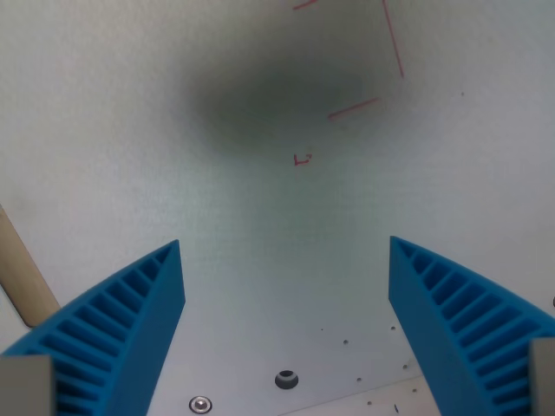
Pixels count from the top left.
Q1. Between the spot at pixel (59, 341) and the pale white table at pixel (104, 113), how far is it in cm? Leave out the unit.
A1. 24.0

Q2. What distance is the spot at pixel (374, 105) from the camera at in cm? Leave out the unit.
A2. 32.0

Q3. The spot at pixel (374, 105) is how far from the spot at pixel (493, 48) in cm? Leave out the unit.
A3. 7.4

